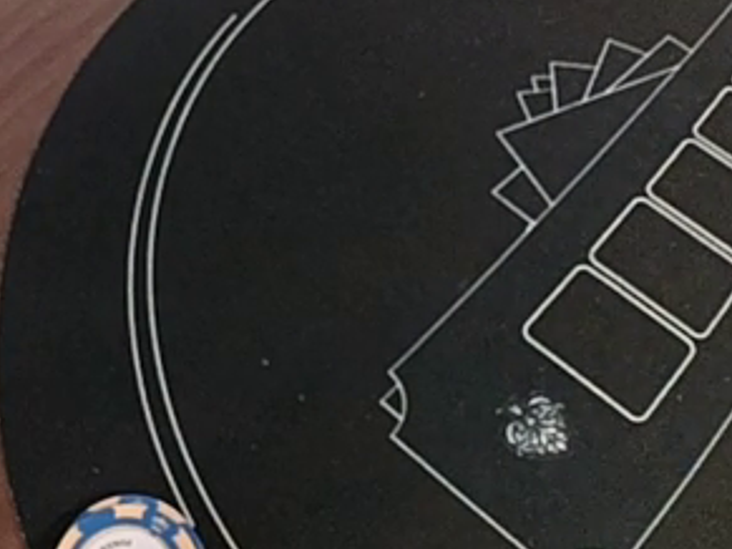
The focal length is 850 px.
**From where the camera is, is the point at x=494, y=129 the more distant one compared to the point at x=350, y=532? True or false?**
true

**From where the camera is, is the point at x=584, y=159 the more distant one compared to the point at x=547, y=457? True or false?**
true

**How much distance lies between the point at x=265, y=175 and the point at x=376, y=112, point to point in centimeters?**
4.7

